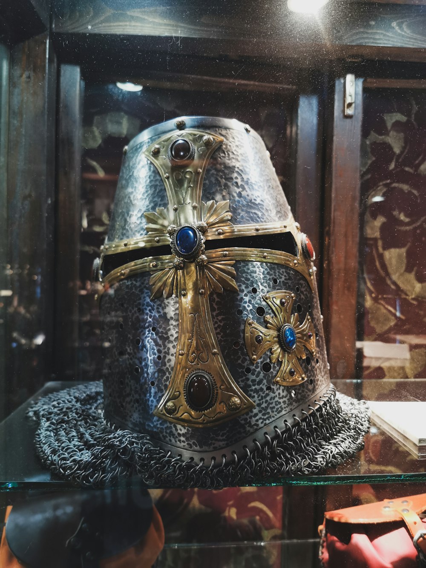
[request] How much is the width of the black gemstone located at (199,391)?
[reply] 2.5 cm.
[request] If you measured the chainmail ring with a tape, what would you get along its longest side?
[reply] 32.0 cm.
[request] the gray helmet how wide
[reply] 21.6 cm.
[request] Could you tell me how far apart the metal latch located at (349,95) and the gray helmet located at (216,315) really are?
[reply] 33.0 cm.
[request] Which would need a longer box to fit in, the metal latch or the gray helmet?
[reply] The gray helmet.
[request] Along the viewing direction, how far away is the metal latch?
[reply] 78.3 cm.
